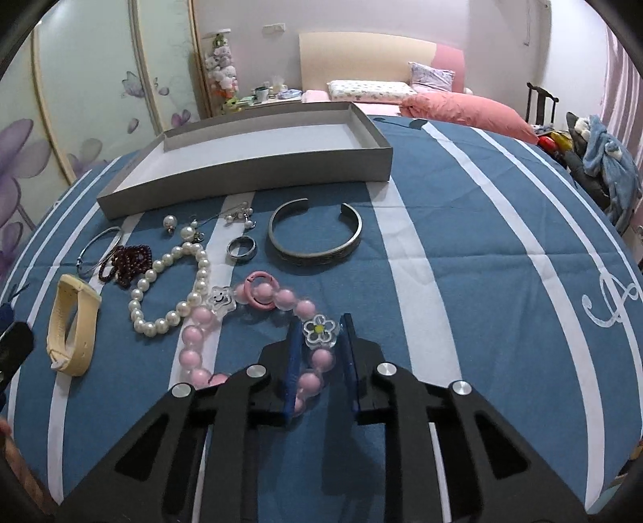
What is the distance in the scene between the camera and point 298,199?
0.641 feet

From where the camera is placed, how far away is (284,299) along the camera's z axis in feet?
0.44

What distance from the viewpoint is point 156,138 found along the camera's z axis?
0.31 meters

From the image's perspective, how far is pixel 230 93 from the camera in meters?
1.64

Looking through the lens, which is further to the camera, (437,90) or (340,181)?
(437,90)

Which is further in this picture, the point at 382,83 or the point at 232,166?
the point at 382,83

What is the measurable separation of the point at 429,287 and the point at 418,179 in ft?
0.44

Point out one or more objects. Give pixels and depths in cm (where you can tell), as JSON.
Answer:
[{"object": "flower charm", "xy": [320, 332], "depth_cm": 11.8}, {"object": "pink bead bracelet", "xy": [193, 328]}, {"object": "embroidered motif", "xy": [611, 306]}, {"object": "grey tray", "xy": [257, 177], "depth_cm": 20.9}, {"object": "ring", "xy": [241, 248]}, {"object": "cream watch", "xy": [72, 322]}]

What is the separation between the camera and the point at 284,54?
1.54 m

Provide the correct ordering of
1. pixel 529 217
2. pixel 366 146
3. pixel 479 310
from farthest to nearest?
1. pixel 366 146
2. pixel 529 217
3. pixel 479 310

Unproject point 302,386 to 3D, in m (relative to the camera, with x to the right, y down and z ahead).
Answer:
(-0.009, 0.057, 0.103)

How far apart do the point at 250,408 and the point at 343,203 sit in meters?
0.16

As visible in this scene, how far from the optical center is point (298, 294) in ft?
0.48

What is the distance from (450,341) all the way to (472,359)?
1.8cm

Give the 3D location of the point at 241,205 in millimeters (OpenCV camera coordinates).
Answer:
(-71, -49, 209)

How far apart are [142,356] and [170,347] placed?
0.077 ft

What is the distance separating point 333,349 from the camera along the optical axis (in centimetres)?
11.9

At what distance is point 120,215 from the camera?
217mm
